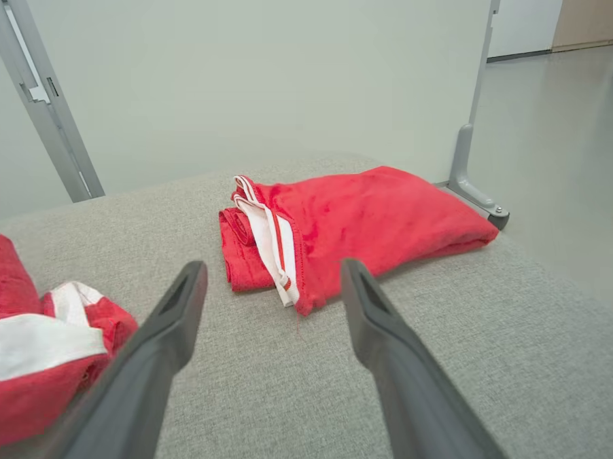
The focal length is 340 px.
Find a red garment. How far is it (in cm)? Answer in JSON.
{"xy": [374, 216], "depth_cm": 28.4}
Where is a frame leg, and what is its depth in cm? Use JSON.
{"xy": [462, 187], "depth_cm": 99.9}
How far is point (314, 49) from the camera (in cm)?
72.9
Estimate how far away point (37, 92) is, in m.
0.645
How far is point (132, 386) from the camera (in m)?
0.065
